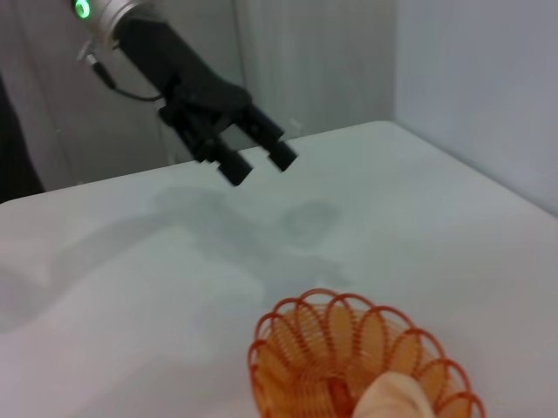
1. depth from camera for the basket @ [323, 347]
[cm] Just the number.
40.5
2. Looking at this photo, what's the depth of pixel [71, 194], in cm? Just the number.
73.5
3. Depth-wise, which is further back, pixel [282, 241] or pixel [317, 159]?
pixel [317, 159]
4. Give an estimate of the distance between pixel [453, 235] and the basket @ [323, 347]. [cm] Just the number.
26.1
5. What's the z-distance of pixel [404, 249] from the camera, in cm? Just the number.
57.8
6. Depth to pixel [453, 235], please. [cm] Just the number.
59.6
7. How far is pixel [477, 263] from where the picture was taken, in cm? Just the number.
54.9
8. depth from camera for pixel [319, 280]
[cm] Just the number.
53.9
